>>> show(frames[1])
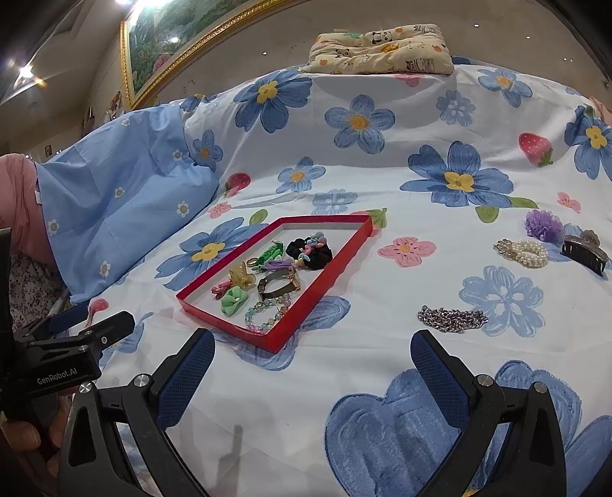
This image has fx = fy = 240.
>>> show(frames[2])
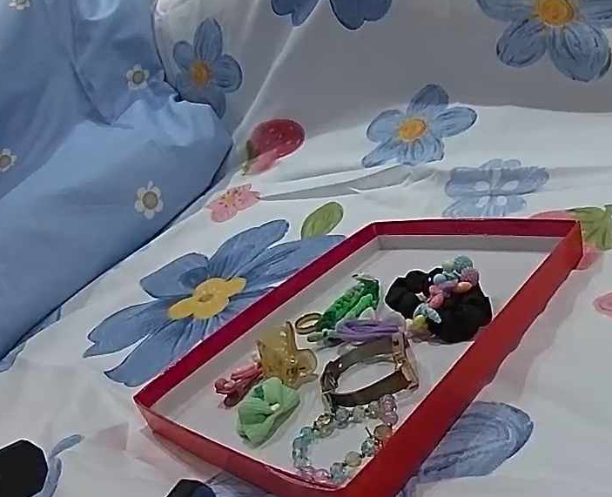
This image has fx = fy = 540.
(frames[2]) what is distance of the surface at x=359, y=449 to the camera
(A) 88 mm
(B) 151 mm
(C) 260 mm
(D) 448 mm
C

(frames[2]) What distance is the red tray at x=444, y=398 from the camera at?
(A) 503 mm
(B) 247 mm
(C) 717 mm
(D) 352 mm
B

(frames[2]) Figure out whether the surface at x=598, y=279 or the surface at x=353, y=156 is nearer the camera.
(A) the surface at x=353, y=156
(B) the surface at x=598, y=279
B

